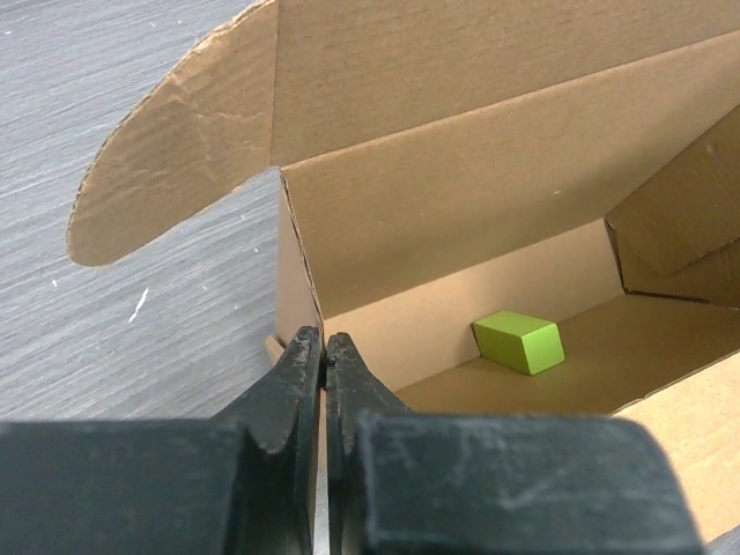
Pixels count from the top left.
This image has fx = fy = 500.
Would the small green block near (517, 338) be right of centre in a horizontally flipped copy of this image?
no
Where would you grab the small green block near (517, 338), its left or right side, to pull it in toward the middle of the image?
left
